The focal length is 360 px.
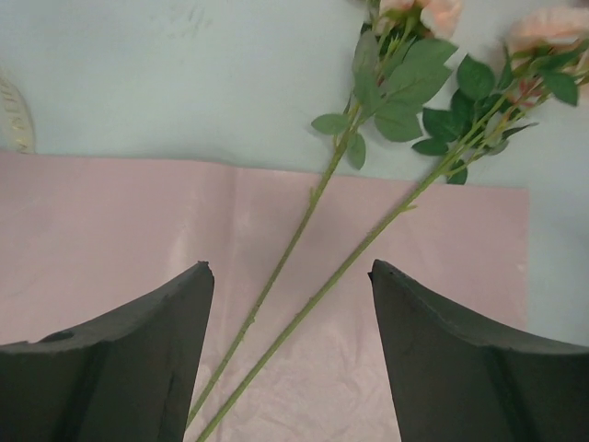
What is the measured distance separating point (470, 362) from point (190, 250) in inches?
11.17

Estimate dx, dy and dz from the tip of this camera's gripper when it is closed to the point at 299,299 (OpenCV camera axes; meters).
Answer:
(0.005, 0.048, 0.169)

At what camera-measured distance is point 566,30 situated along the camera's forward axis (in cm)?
29.2

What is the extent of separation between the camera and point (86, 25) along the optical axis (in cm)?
34.9

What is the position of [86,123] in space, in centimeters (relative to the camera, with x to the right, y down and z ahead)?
(-19.6, -9.6, 33.5)

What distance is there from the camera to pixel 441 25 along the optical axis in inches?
12.22

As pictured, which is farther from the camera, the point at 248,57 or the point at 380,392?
the point at 248,57

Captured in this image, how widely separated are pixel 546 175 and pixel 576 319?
13.4 cm

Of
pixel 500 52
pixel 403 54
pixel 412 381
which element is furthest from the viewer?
pixel 500 52

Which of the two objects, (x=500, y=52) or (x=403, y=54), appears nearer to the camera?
(x=403, y=54)

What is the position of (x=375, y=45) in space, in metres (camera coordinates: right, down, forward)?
(0.071, -0.160, 0.316)

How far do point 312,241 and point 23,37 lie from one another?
13.41 inches

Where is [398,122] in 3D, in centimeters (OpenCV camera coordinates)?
(8.6, -8.7, 30.1)

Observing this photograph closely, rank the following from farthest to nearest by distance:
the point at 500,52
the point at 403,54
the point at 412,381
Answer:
1. the point at 500,52
2. the point at 403,54
3. the point at 412,381

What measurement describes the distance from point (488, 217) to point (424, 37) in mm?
171

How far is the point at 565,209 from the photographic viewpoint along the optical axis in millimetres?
330

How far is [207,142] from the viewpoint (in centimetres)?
33.5

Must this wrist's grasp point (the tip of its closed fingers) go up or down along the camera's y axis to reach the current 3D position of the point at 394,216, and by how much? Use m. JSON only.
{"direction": "up", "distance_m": 0.026}

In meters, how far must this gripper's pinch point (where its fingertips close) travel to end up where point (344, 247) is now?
0.181

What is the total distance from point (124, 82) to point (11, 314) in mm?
232

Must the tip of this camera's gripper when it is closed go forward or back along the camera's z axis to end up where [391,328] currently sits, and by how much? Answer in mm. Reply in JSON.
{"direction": "back", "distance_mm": 30}

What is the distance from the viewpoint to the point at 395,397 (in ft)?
0.379

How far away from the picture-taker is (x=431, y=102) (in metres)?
0.339

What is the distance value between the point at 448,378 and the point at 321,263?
247mm

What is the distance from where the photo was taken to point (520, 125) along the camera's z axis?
338 mm

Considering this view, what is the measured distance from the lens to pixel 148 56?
13.61 inches

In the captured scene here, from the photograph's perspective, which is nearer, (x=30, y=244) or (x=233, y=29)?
(x=30, y=244)
